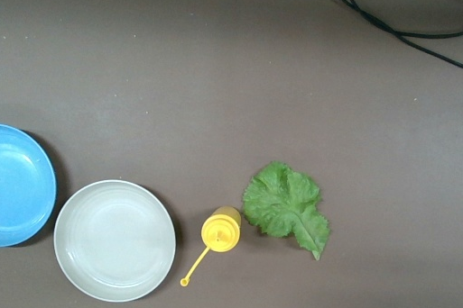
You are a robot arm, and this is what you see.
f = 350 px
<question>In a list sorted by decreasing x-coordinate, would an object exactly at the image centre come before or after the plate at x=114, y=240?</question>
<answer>Before.</answer>
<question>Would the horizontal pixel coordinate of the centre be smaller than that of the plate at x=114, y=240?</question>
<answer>No.</answer>
